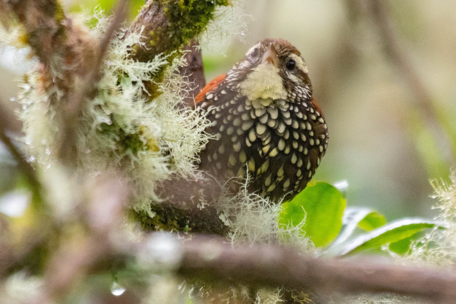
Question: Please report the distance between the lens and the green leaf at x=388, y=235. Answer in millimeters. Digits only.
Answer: 326

